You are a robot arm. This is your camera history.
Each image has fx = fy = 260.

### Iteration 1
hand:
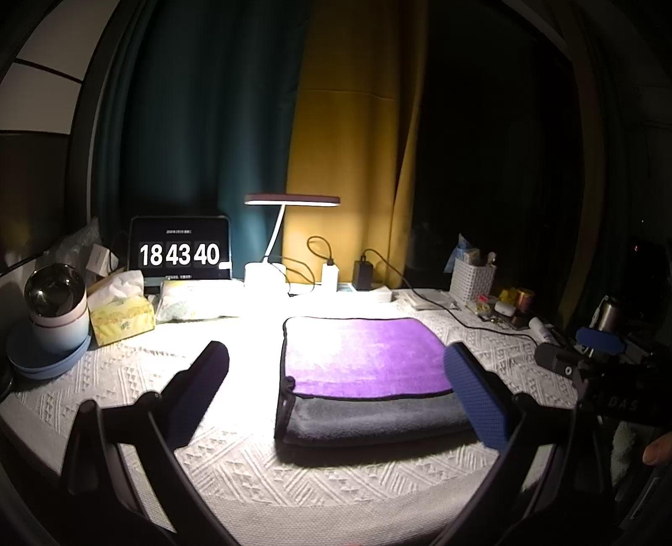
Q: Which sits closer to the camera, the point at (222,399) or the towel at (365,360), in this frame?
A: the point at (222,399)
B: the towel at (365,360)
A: A

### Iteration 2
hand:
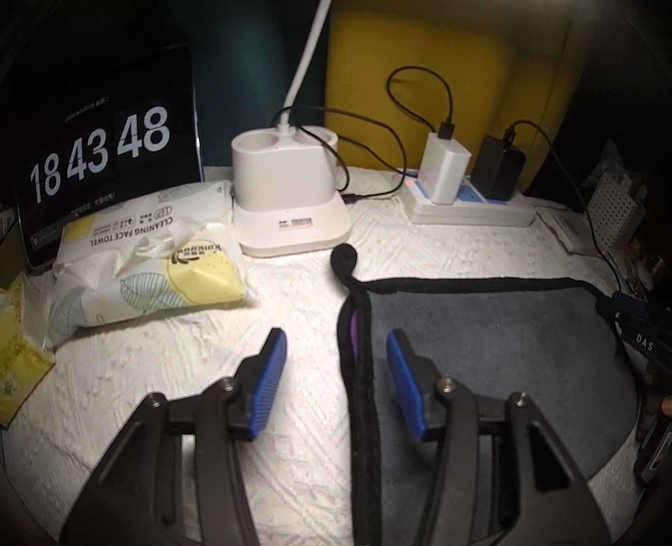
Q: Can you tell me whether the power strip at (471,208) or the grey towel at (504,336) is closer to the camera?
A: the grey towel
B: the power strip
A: A

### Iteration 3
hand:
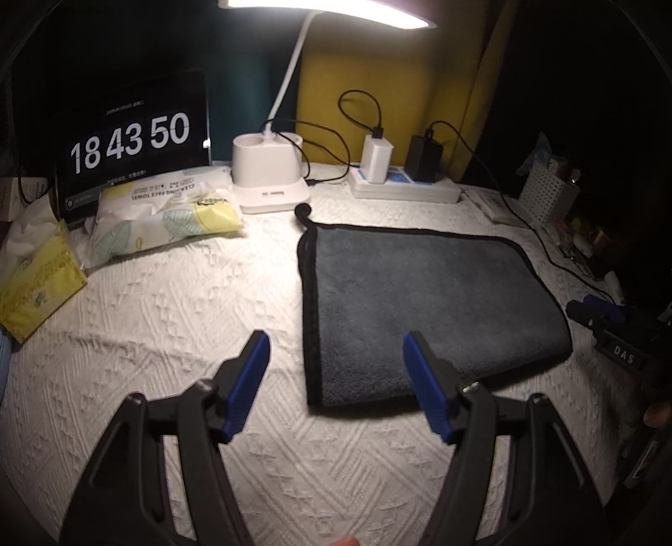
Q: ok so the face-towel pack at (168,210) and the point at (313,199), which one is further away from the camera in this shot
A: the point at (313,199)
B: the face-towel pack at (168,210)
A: A
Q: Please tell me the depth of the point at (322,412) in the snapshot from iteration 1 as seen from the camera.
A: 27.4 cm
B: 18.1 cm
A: A
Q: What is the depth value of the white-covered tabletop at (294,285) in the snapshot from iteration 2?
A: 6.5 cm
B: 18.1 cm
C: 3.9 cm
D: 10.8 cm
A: B
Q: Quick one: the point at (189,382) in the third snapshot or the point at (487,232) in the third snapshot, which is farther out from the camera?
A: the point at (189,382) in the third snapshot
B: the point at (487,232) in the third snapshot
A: B
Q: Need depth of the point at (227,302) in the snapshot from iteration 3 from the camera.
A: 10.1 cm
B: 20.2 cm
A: B
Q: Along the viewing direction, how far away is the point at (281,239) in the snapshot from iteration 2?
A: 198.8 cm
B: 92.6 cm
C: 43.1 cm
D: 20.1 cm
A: D
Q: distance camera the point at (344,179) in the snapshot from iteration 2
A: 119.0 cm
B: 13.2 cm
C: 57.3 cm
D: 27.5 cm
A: D
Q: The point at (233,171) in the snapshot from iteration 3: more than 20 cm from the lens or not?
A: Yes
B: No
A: A
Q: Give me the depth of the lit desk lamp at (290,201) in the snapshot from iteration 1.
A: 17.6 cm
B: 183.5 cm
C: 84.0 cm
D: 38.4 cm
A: D
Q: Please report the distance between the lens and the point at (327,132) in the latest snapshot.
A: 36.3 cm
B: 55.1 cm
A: A
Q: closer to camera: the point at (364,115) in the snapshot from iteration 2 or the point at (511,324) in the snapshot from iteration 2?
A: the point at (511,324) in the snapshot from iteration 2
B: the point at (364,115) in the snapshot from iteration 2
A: A
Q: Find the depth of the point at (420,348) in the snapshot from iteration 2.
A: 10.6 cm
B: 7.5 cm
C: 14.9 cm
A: C
